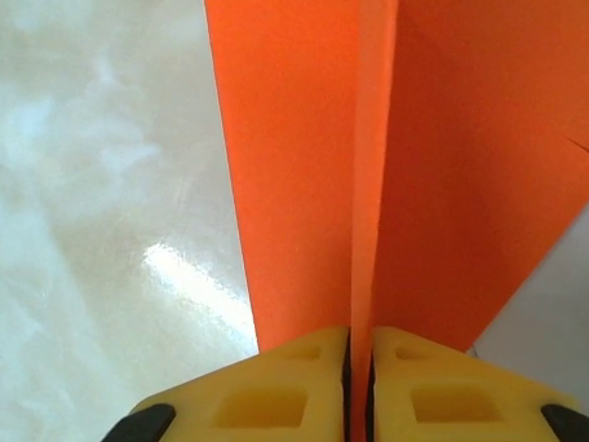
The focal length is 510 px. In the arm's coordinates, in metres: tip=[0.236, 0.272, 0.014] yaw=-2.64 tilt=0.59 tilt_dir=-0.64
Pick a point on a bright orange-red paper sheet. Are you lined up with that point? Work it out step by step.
Bright orange-red paper sheet: pixel (444, 23)
Going straight down, the gripper lands at: (364, 347)
Offset right in the image ~ 0.016 m
Offset up in the image ~ 0.061 m
Image right, in the arm's axes = (cos(yaw), sin(yaw)) = (cos(-2.64), sin(-2.64)) = (-0.877, -0.481)
Image up, in the arm's axes = (-sin(yaw), cos(yaw)) = (0.481, -0.877)
Move = offset right * image right + offset up * image up = 0.016 * (-0.877, -0.481) + 0.061 * (0.481, -0.877) = (0.015, -0.061) m
Target = tip + move = (0.236, 0.272) + (0.015, -0.061) = (0.251, 0.211) m
Distance to move = sqrt(0.015**2 + (-0.061)**2) = 0.063 m
Lined up (within 0.02 m)? 0.063 >= 0.02, so no
